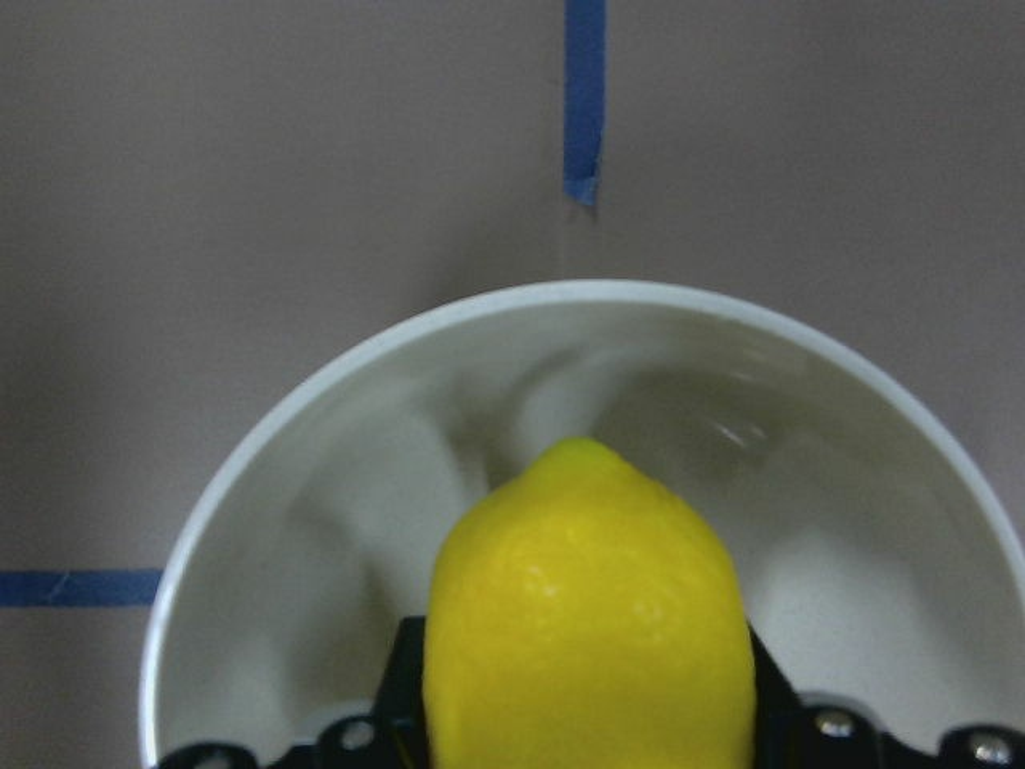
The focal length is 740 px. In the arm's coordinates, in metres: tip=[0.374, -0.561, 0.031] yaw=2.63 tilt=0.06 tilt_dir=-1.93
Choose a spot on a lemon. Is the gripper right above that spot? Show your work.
Lemon: pixel (588, 641)
Spot straight below the gripper: (571, 654)
Error right in the image ≈ 0.001 m
Error up in the image ≈ 0.019 m
Image right, in the arm's axes = (cos(yaw), sin(yaw)) = (cos(2.63), sin(2.63)) = (-0.872, 0.490)
Image up, in the arm's axes = (-sin(yaw), cos(yaw)) = (-0.490, -0.872)
Move = error right × image right + error up × image up = 0.001 × (-0.872, 0.490) + 0.019 × (-0.490, -0.872) = (-0.010, -0.016) m
Goal = tip + move = (0.374, -0.561) + (-0.010, -0.016) = (0.364, -0.577) m
Length of the move = √((-0.010)² + (-0.016)²) = 0.019 m
Lined up (within 0.02 m)? 0.019 < 0.02, so yes
